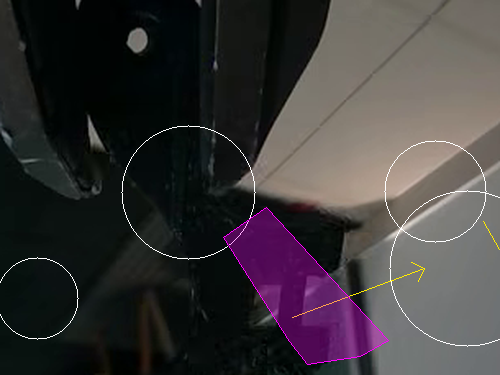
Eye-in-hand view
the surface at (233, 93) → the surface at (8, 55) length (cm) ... 2.5
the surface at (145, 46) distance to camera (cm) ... 9.9
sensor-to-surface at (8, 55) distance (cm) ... 7.4
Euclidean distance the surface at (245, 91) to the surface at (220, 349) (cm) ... 5.0
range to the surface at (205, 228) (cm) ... 11.1
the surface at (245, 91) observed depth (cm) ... 7.9
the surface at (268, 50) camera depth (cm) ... 7.5
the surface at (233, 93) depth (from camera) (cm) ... 7.9
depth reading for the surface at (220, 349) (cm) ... 11.0
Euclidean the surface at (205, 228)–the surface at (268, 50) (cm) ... 4.3
